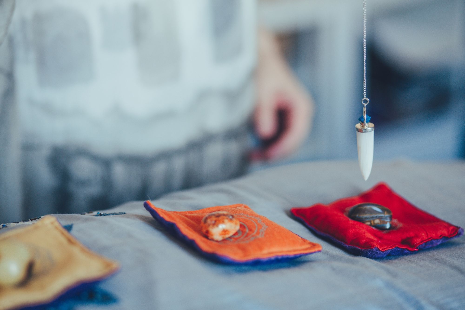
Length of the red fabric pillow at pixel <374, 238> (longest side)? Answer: Probably 118 mm.
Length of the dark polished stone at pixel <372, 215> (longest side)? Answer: Probably 30 mm.
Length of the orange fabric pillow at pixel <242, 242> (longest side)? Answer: Probably 111 mm.
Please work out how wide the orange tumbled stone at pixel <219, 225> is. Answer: The orange tumbled stone at pixel <219, 225>: about 23 mm.
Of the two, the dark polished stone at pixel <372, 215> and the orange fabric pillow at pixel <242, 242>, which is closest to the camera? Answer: It's the orange fabric pillow.
